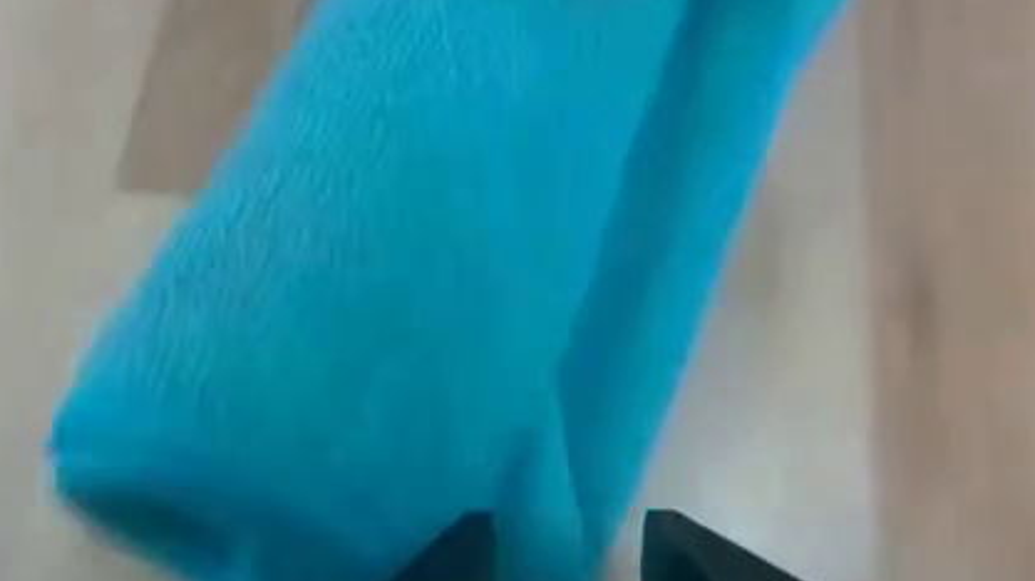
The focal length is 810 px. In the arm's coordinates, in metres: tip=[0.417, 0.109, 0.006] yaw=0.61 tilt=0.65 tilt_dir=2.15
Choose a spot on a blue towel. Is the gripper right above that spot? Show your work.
Blue towel: at (385, 358)
Spot straight below the gripper: (563, 544)
Gap right in the picture ≈ -0.026 m
Gap up in the picture ≈ 0.026 m
Picture right, in the arm's axes = (cos(yaw), sin(yaw)) = (cos(0.61), sin(0.61)) = (0.820, 0.573)
Picture up, in the arm's axes = (-sin(yaw), cos(yaw)) = (-0.573, 0.820)
Move = gap right · picture right + gap up · picture up = -0.026 · (0.820, 0.573) + 0.026 · (-0.573, 0.820) = (-0.036, 0.006) m
Target = tip + move = (0.417, 0.109) + (-0.036, 0.006) = (0.381, 0.115) m
Length of the move = √((-0.036)² + 0.006²) = 0.036 m
Lined up (within 0.02 m)? 0.036 ≥ 0.02, so no
